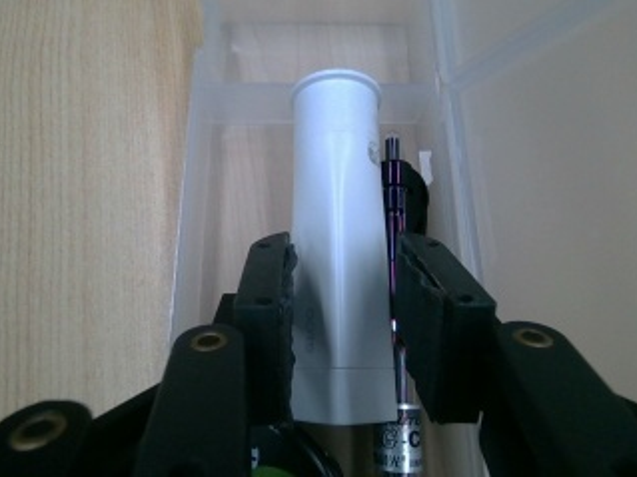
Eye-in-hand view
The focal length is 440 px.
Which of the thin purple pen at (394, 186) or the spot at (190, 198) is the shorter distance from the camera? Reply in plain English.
It looks like the thin purple pen at (394, 186) is nearer.
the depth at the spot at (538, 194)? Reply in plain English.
13.9 cm from the camera.
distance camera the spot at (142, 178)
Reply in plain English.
Estimated at 13.5 cm.
